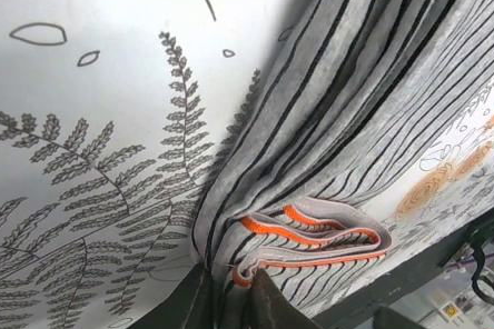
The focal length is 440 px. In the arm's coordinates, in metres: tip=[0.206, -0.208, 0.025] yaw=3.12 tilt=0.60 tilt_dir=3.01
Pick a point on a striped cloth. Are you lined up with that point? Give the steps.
Striped cloth: at (404, 31)
Where the gripper would land if lowered vertically: (229, 274)
Error right in the image ≈ 0.048 m
Error up in the image ≈ 0.075 m
Image right, in the arm's axes = (cos(yaw), sin(yaw)) = (cos(3.12), sin(3.12)) = (-1.000, 0.022)
Image up, in the arm's axes = (-sin(yaw), cos(yaw)) = (-0.022, -1.000)
Move = error right * image right + error up * image up = 0.048 * (-1.000, 0.022) + 0.075 * (-0.022, -1.000) = (-0.050, -0.074) m
Goal = tip + move = (0.206, -0.208) + (-0.050, -0.074) = (0.156, -0.282) m
Distance to move = sqrt((-0.050)^2 + (-0.074)^2) = 0.089 m
Lined up (within 0.02 m)? 0.089 >= 0.02, so no
